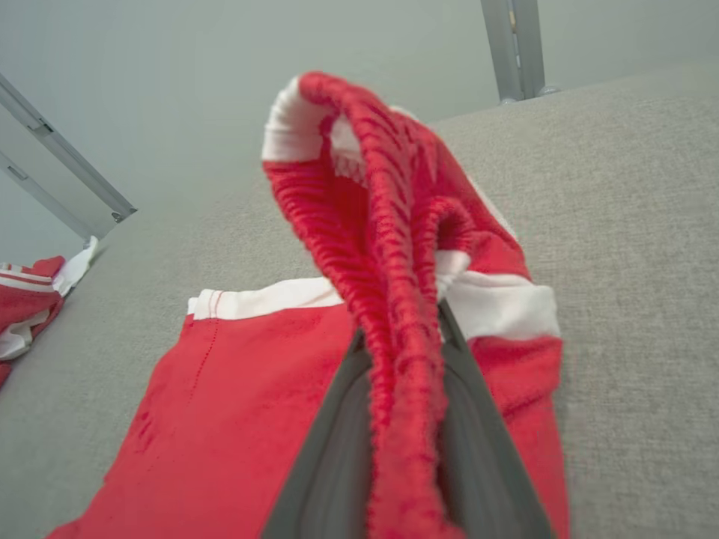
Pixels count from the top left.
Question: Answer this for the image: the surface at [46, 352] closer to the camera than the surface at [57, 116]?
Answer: Yes

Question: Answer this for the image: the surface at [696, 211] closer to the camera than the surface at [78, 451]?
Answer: Yes

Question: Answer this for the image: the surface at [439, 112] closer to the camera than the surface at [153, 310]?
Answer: No

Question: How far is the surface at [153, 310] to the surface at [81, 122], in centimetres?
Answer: Around 80.2 cm

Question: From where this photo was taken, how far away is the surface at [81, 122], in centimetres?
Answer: Around 86.1 cm

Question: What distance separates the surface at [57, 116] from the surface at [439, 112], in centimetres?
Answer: Around 85.0 cm

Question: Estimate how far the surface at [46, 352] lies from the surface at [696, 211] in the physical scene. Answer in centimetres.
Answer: Around 48.8 cm

